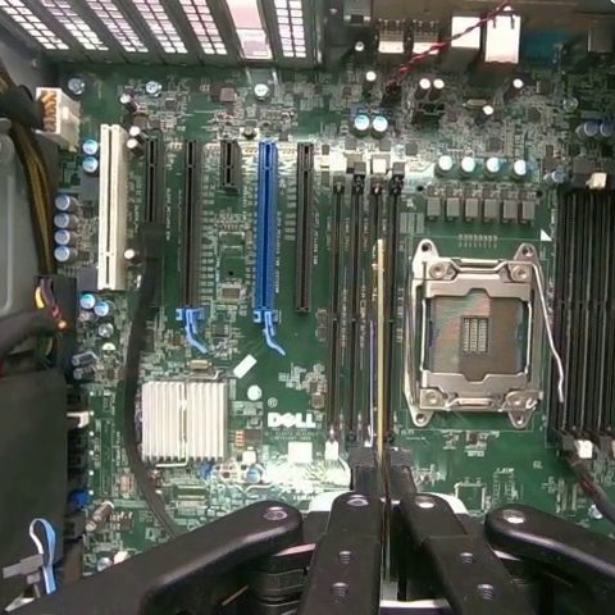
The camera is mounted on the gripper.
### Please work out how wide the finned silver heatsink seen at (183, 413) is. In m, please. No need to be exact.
0.04m

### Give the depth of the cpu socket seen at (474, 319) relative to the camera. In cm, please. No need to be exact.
28cm

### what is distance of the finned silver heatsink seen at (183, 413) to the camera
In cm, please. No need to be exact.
27cm

